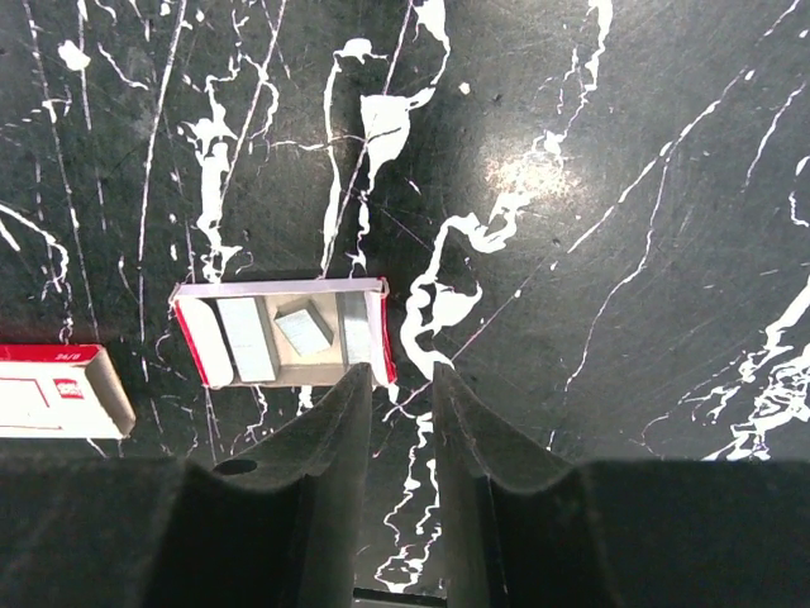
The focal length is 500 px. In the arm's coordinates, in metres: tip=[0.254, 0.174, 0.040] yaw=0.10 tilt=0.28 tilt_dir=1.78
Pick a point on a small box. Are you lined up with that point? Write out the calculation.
Small box: at (63, 392)
Spot straight below the gripper: (403, 324)
Offset right in the picture ≈ -0.122 m
Offset up in the picture ≈ -0.024 m
Picture right, in the arm's axes = (cos(yaw), sin(yaw)) = (cos(0.10), sin(0.10)) = (0.995, 0.100)
Picture up, in the arm's axes = (-sin(yaw), cos(yaw)) = (-0.100, 0.995)
Move = offset right × picture right + offset up × picture up = -0.122 × (0.995, 0.100) + (-0.024) × (-0.100, 0.995) = (-0.119, -0.036) m
Goal = tip + move = (0.254, 0.174) + (-0.119, -0.036) = (0.135, 0.138) m
Length of the move = √((-0.119)² + (-0.036)²) = 0.124 m
Lined up (within 0.02 m)? 0.124 ≥ 0.02, so no
